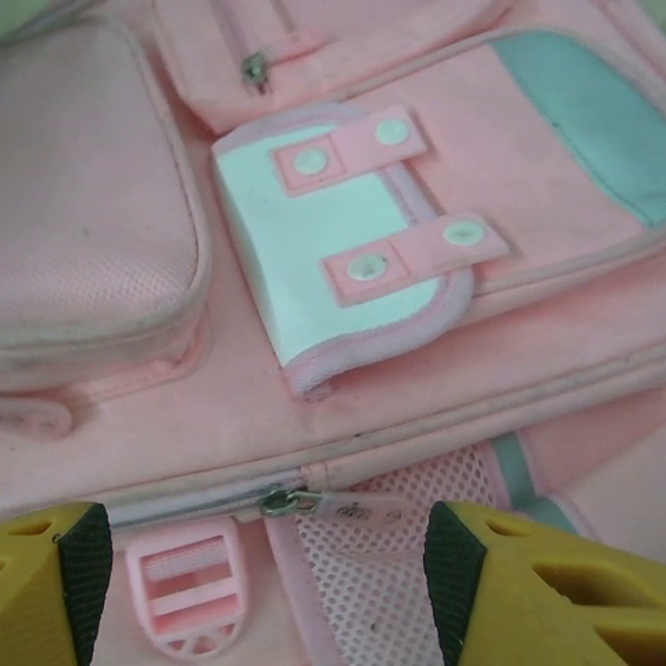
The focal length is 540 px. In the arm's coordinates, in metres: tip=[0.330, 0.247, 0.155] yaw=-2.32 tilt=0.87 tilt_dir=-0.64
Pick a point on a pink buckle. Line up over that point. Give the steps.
Pink buckle: pixel (189, 583)
Going straight down, the gripper lands at: (309, 549)
Error right in the image ~ -0.035 m
Error up in the image ~ -0.009 m
Image right, in the arm's axes = (cos(yaw), sin(yaw)) = (cos(-2.32), sin(-2.32)) = (-0.681, -0.732)
Image up, in the arm's axes = (-sin(yaw), cos(yaw)) = (0.732, -0.681)
Move = error right * image right + error up * image up = -0.035 * (-0.681, -0.732) + (-0.009) * (0.732, -0.681) = (0.017, 0.032) m
New position = tip + move = (0.330, 0.247) + (0.017, 0.032) = (0.347, 0.279) m
Length of the move = sqrt(0.017**2 + 0.032**2) = 0.036 m
Lined up to begin with (within 0.02 m)? 0.036 >= 0.02, so no
